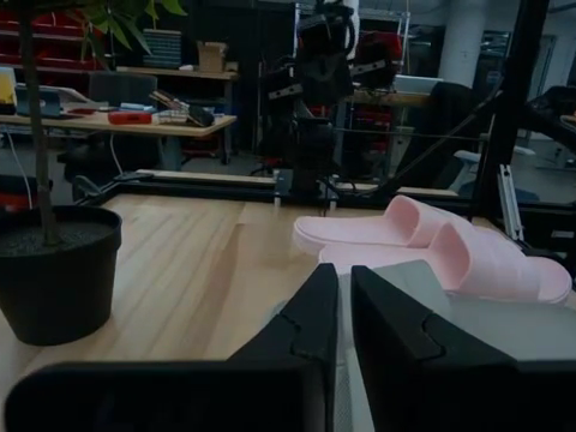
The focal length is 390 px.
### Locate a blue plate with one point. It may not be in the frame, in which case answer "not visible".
not visible

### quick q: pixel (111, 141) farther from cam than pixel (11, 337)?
yes

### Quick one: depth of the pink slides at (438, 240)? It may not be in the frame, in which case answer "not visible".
0.40 m

